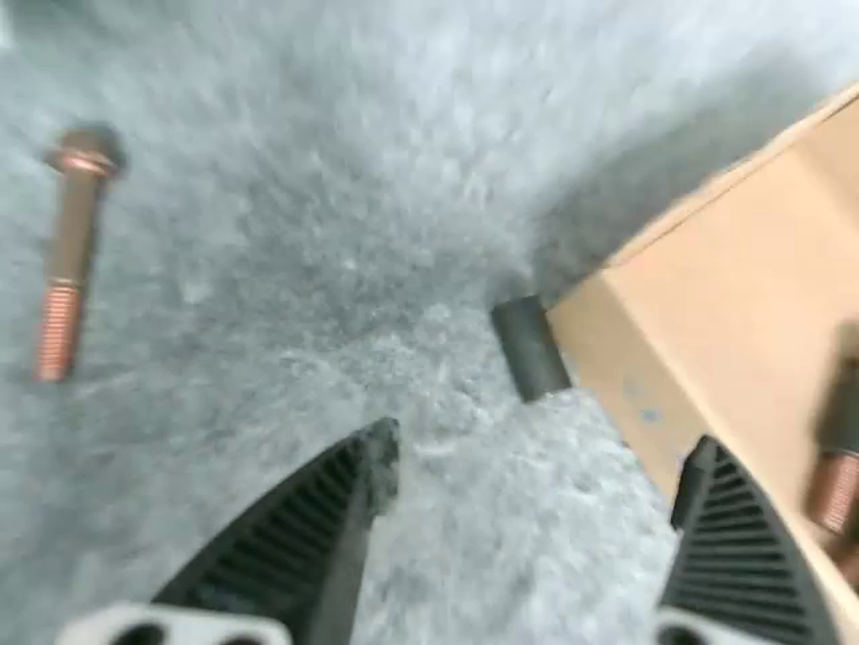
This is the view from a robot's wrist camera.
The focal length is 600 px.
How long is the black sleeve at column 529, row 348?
about 3.3 cm
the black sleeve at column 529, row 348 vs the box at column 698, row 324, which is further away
the box
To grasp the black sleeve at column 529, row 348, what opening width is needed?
about 1.8 cm
